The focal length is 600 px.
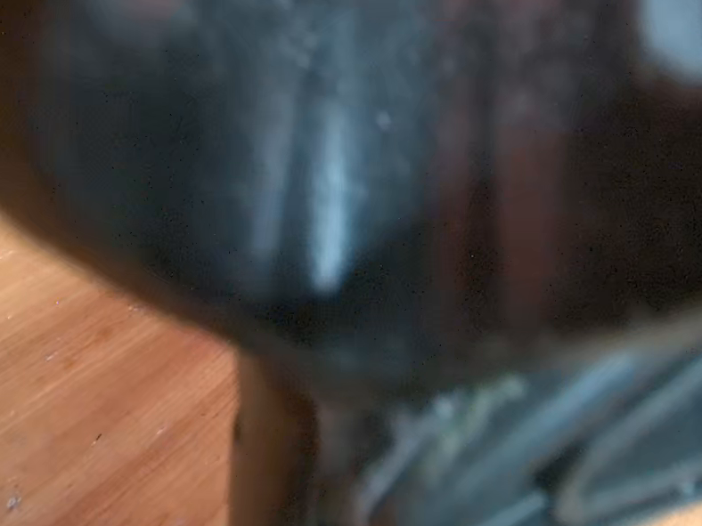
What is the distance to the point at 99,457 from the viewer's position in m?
0.218

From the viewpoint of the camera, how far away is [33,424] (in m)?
0.223

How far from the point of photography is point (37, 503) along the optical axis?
205 mm

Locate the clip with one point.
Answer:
(317,123)

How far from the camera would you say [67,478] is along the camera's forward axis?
21.2 cm

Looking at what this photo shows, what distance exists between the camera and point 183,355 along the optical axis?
25.2cm

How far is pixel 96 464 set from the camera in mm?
216
